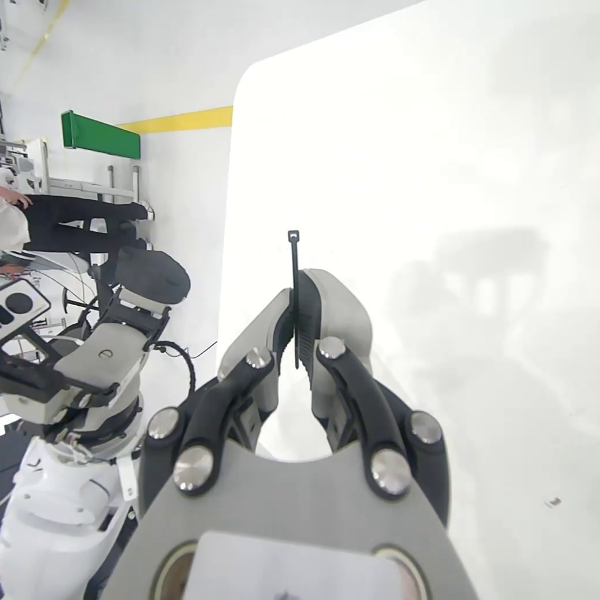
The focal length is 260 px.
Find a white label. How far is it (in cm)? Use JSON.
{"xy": [234, 574], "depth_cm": 4.3}
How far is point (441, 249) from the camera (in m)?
0.24
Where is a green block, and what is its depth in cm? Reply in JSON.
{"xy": [83, 132], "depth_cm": 188.1}
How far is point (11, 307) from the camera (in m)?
0.22
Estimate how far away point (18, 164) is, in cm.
197.7
